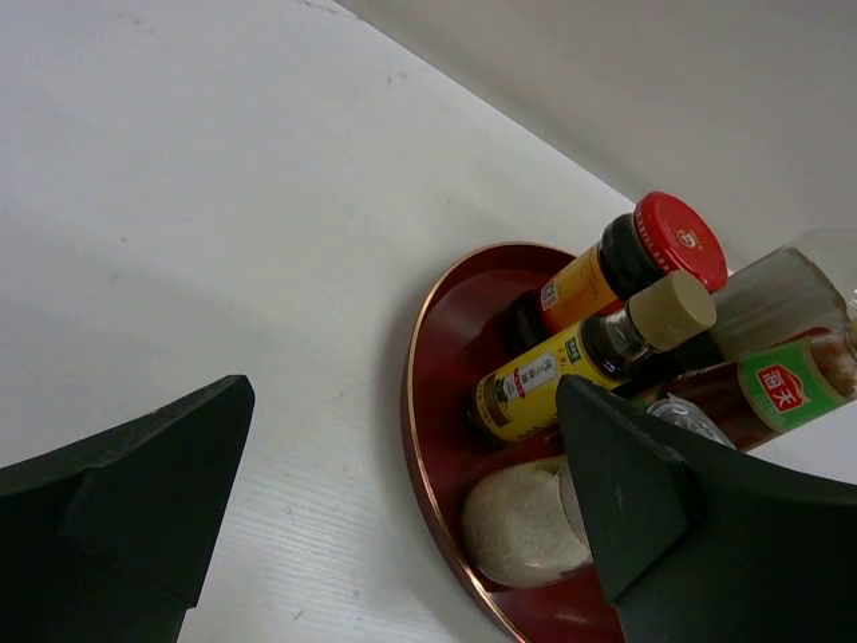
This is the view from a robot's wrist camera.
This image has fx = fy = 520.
Q: In the approach direction, what's the distance between the fingertips and the tray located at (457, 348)?
A: about 12.9 cm
Q: gripper pushed 10 cm where it points... still short of the tall bottle located at (603, 348)? Return a boolean.
A: false
Q: Which direction, left or right, aligns the end effector with the tray?
A: right
Q: Sighting down the gripper, is the tall bottle located at (603, 348) within 5 cm of that line? Return a boolean.
A: false
